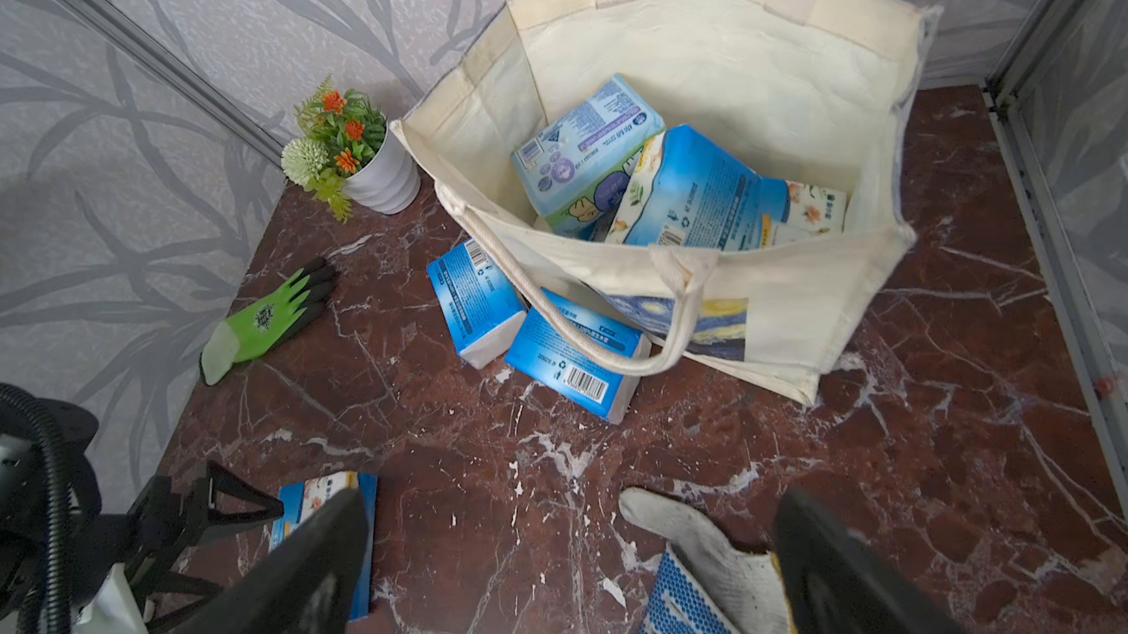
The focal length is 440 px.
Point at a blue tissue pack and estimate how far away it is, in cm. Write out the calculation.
Location: (575, 162)
Edges: (535, 210), (661, 117)
Size in the image = √((661 − 535)² + (210 − 117)²) = 157 px
True size ≈ 13.7 cm
Distance = focal length × true size / size in the image = 440 × 13.7 / 157 = 38.4 cm
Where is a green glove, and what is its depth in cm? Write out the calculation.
Location: (276, 316)
Edges: (200, 367), (333, 276)
Size in the image = √((333 − 200)² + (367 − 276)²) = 161 px
True size ≈ 24.5 cm
Distance = focal length × true size / size in the image = 440 × 24.5 / 161 = 67.0 cm
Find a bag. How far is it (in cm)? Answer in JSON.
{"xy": [764, 52], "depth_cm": 36.1}
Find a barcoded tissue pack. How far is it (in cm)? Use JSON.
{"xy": [544, 357], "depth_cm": 46.9}
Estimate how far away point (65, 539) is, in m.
0.308
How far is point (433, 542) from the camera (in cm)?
49.3
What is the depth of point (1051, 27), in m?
0.467
